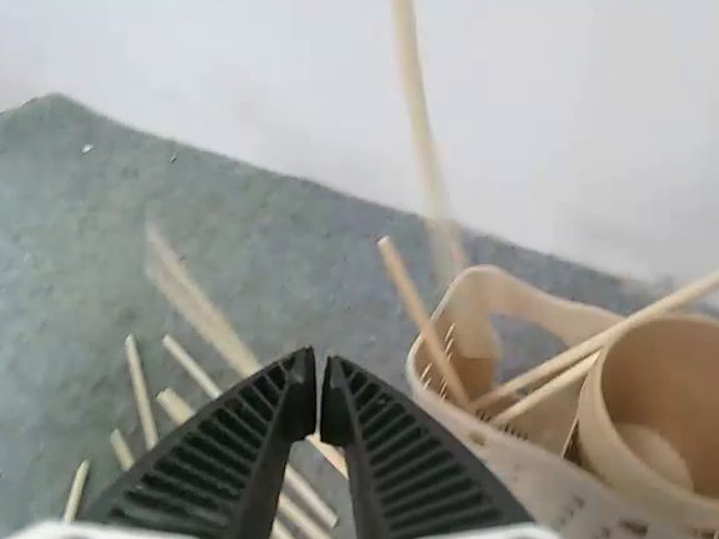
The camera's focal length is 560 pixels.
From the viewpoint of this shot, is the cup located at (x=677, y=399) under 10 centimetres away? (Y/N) N
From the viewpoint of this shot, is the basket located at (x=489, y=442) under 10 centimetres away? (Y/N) N
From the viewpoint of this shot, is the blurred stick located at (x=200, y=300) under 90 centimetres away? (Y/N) Y
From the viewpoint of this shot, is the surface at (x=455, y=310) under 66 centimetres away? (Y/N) Y
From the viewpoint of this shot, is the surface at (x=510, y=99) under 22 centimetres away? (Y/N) N
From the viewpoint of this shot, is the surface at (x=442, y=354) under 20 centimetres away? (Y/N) N
